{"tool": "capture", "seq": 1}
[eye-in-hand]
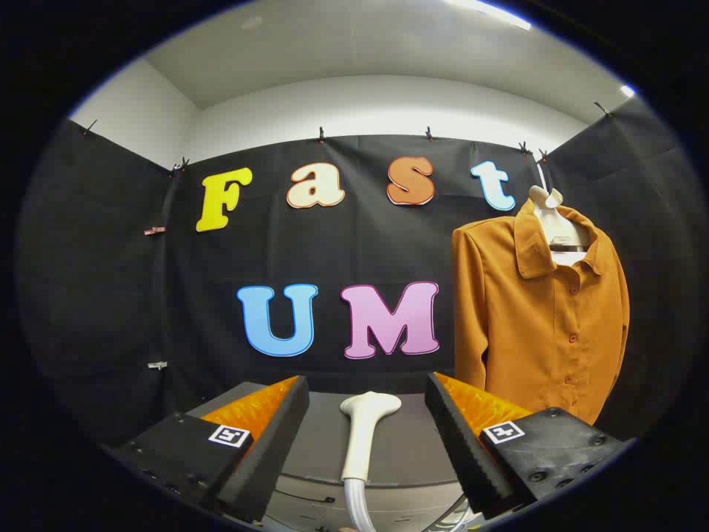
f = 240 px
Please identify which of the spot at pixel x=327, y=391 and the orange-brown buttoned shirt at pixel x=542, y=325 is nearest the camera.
The orange-brown buttoned shirt at pixel x=542, y=325.
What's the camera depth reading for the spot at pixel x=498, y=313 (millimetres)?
323 millimeters.
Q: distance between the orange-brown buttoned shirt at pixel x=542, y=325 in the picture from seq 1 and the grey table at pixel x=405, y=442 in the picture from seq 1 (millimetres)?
331 millimeters.
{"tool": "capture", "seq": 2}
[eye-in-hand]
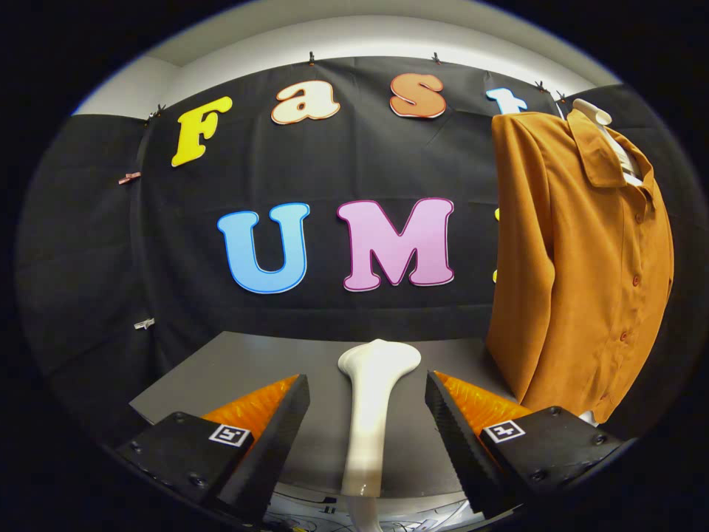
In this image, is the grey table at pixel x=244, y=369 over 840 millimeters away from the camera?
No.
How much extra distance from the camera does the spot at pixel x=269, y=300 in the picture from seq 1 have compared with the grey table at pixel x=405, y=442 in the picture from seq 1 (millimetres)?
599 millimeters.
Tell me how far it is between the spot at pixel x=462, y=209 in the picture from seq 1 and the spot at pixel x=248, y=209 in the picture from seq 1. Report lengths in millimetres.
895 millimeters.
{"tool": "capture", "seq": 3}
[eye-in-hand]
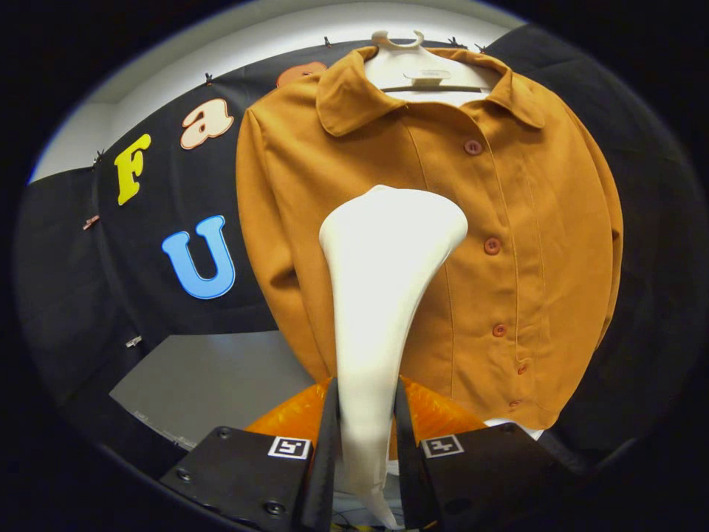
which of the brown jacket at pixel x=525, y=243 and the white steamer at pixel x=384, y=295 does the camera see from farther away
The brown jacket.
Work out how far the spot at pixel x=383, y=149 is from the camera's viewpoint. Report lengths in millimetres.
189 millimeters.
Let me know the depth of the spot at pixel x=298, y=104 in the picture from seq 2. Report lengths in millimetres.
648 millimeters.
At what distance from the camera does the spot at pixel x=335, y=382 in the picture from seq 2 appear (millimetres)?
332 millimeters.
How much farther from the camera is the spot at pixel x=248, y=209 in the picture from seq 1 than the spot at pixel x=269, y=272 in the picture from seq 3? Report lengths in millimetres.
718 millimeters.
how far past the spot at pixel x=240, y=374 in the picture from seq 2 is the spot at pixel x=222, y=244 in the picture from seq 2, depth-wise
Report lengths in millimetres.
426 millimeters.
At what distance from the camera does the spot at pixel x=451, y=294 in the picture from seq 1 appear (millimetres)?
834 millimeters.
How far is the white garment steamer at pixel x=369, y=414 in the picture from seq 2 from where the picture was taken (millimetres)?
199 millimeters.
